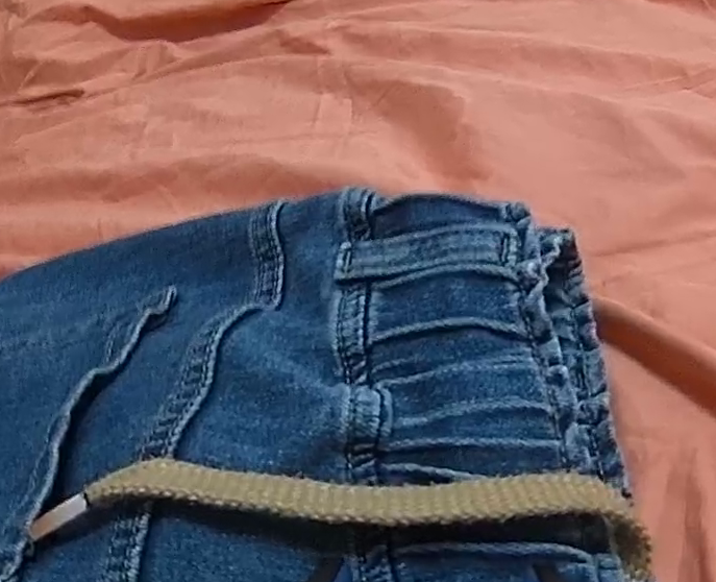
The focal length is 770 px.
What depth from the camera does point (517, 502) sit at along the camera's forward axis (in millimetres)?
142

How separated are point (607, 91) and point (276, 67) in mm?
291

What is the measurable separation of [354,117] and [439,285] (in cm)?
27.0

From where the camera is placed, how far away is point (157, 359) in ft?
0.74

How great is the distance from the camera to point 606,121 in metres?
0.34

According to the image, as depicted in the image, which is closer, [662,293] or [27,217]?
[662,293]

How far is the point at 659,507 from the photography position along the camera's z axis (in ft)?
0.59

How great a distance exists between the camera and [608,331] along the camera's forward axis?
0.24m

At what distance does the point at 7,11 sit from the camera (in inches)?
34.75

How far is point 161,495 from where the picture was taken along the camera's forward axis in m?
0.16

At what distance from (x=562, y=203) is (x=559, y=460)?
6.67 inches

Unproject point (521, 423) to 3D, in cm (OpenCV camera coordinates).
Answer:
(3.6, 2.9, 16.8)

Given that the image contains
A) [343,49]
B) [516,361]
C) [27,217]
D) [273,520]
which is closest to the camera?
[273,520]

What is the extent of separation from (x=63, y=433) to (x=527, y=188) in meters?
0.21

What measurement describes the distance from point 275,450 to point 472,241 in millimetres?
80

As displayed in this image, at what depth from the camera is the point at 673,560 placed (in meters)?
0.17

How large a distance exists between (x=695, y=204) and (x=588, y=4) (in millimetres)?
309

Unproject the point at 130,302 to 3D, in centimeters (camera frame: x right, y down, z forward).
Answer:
(-7.9, 0.3, 26.8)

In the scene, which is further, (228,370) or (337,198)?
(337,198)

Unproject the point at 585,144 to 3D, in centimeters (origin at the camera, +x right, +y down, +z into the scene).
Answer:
(9.9, -6.7, 33.7)

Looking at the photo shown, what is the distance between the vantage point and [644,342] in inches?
8.98

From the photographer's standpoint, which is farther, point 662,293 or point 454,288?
point 662,293

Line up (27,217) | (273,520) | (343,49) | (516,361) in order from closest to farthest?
(273,520), (516,361), (27,217), (343,49)
